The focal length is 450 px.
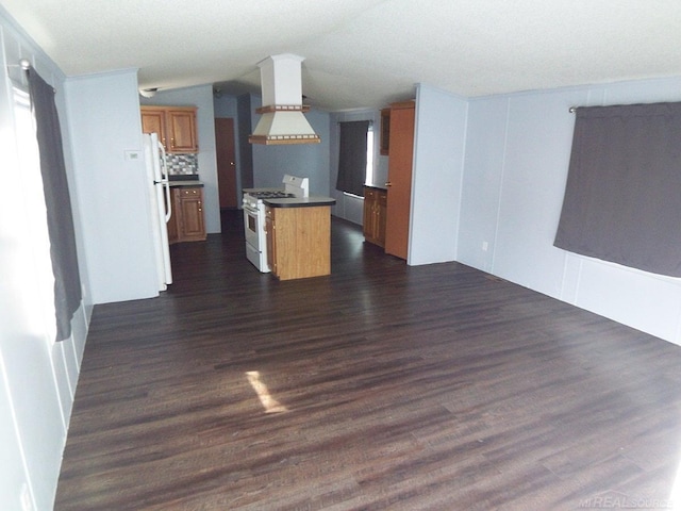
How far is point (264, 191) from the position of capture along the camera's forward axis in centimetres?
627

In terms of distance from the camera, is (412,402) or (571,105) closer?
(412,402)

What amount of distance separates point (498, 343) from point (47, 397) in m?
3.15

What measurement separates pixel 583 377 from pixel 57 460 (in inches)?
130

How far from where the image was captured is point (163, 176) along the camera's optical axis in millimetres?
5031

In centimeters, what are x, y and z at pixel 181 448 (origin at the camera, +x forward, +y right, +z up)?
(239, -85, -103)

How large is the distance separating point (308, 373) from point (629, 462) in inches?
76.9

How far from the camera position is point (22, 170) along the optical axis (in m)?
2.19

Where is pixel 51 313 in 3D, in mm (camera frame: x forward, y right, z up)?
(2453, -1584, -318)

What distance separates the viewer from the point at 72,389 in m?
2.85

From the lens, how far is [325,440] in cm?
248

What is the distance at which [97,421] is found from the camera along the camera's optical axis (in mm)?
2627

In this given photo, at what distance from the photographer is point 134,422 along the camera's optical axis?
8.59ft

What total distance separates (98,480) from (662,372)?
371cm

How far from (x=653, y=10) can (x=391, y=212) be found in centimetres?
397

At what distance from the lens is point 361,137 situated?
27.5 feet

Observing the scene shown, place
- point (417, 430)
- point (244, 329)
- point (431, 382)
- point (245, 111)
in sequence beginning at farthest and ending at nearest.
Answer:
point (245, 111) → point (244, 329) → point (431, 382) → point (417, 430)

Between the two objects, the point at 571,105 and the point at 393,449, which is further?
the point at 571,105

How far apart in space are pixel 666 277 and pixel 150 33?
4349 mm

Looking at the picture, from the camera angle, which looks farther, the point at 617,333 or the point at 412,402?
the point at 617,333

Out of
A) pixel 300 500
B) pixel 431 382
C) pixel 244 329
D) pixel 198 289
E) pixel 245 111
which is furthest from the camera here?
pixel 245 111

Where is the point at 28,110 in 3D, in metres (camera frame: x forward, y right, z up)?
(2.44, -1.71, 0.79)

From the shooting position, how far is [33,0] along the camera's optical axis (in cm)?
197
